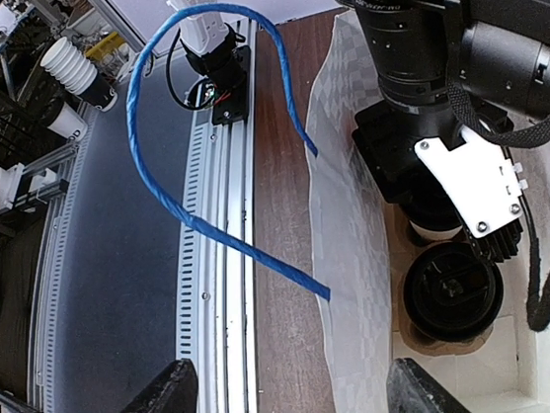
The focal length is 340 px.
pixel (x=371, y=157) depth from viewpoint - 24.2 cm
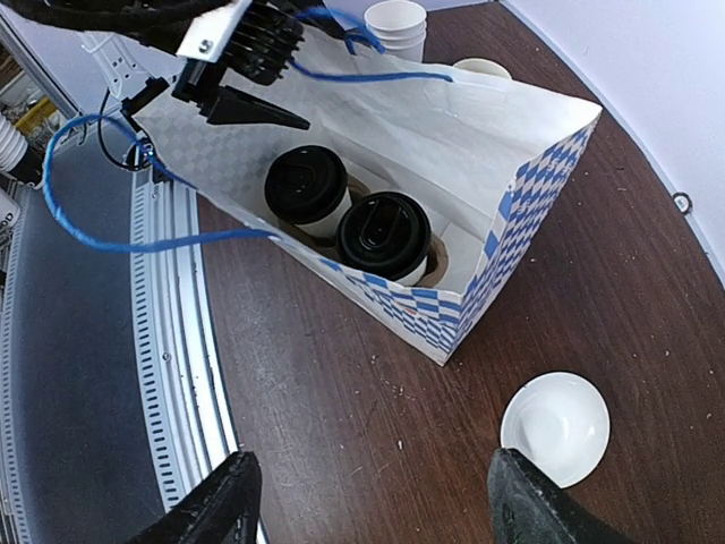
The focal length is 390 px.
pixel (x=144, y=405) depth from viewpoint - 42.9 cm
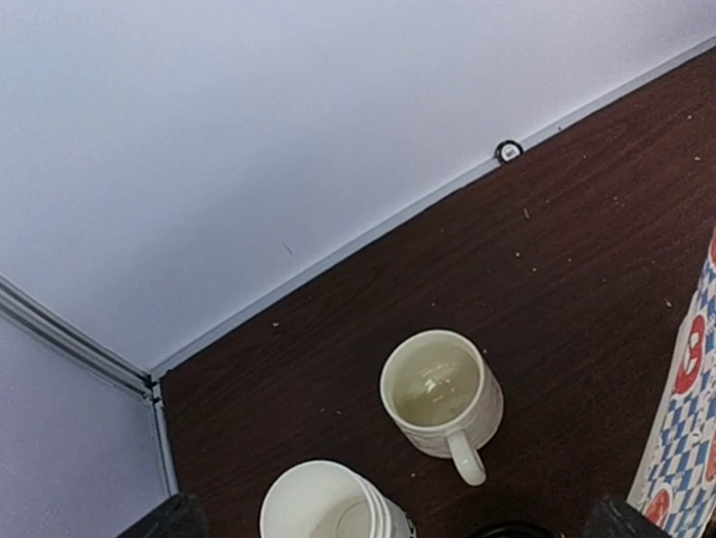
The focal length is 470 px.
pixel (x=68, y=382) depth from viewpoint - 51.8 cm
